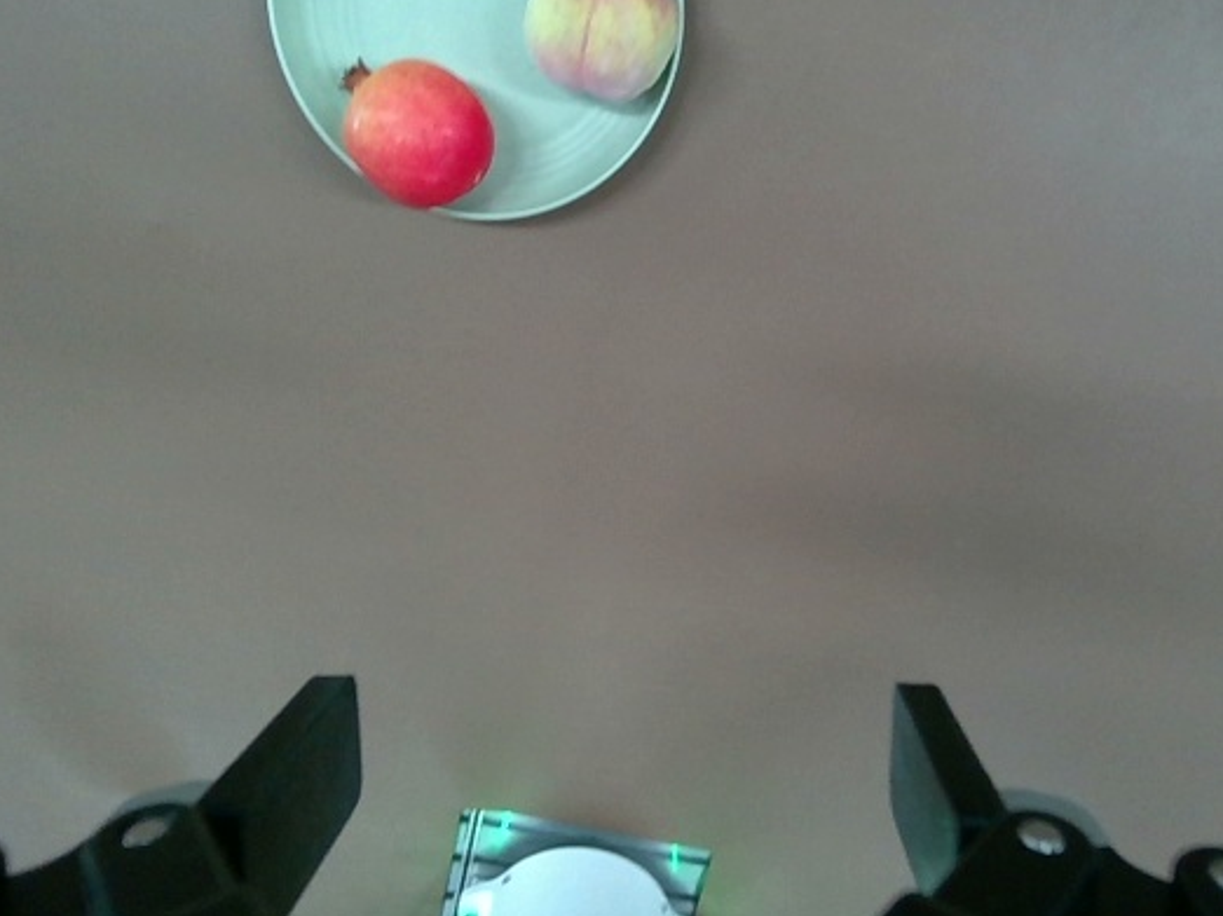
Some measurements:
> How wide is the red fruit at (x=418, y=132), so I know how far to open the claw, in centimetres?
approx. 8.0 centimetres
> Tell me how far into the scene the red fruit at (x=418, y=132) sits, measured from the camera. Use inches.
approx. 18.6 inches
